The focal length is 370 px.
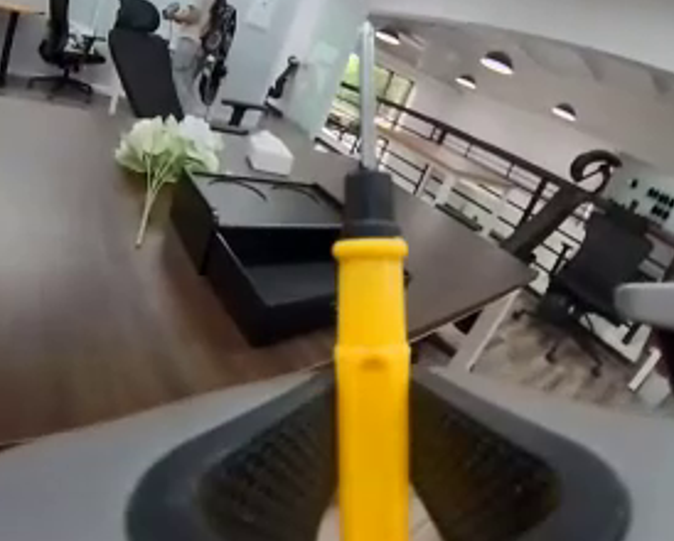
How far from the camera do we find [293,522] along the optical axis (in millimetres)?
95

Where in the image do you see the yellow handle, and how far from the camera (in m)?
(372, 404), 0.113 m

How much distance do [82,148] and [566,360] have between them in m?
2.537

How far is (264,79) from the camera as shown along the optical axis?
4.035 meters

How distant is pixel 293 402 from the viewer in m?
0.096

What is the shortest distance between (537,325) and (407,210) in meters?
1.884

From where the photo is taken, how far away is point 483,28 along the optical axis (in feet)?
9.735

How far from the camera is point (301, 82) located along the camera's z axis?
480.0cm

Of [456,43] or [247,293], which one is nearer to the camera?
[247,293]

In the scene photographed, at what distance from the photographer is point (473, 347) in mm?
1015

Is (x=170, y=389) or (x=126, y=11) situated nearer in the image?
(x=170, y=389)

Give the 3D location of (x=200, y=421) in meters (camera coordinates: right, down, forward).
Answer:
(-0.029, 0.033, 0.077)

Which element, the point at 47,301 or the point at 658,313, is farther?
the point at 47,301

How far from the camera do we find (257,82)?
3.993m

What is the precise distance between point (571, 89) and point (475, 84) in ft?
4.623

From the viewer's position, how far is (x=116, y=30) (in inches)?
45.91

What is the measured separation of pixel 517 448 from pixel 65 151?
0.721 m

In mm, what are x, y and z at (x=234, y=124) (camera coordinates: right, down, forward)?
(-527, -726, 1741)
